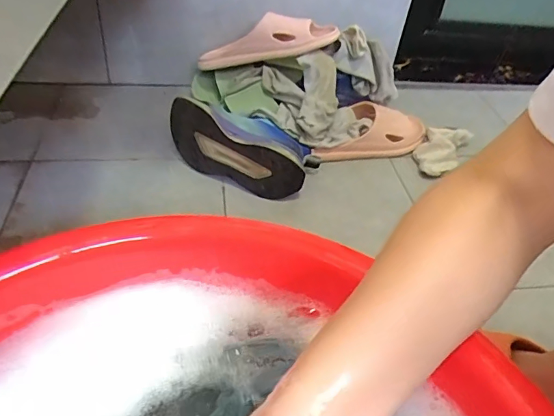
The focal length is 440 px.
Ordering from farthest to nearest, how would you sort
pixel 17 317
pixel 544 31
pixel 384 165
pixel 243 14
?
pixel 544 31 → pixel 243 14 → pixel 384 165 → pixel 17 317

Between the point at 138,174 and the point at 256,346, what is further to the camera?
the point at 138,174

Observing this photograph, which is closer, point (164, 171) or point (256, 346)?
point (256, 346)

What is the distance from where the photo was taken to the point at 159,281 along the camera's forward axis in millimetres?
400

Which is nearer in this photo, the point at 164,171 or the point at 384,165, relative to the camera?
the point at 164,171

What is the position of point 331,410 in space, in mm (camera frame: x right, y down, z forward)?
(29, 108, 235)

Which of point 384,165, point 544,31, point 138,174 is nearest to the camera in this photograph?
point 138,174

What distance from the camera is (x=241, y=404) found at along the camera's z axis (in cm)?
33.8

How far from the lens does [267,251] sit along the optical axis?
0.397 meters

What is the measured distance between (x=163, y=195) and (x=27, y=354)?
0.359 meters

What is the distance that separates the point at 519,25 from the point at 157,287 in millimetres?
1126

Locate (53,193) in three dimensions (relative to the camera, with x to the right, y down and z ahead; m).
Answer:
(-0.325, -0.020, 0.641)

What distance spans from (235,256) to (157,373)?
11.6 centimetres

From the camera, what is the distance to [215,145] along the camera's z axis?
66.9 cm

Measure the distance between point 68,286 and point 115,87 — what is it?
2.048ft

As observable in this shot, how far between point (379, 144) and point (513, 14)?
62.0cm

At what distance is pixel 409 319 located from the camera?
0.828ft

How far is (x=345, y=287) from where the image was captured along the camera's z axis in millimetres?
387

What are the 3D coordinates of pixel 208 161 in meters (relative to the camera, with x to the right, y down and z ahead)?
(-0.108, -0.073, 0.694)

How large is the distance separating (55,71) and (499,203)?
869 millimetres

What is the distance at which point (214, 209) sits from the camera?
681 mm

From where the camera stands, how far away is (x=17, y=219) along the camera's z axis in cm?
60.6

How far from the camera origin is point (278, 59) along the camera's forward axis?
79.4cm
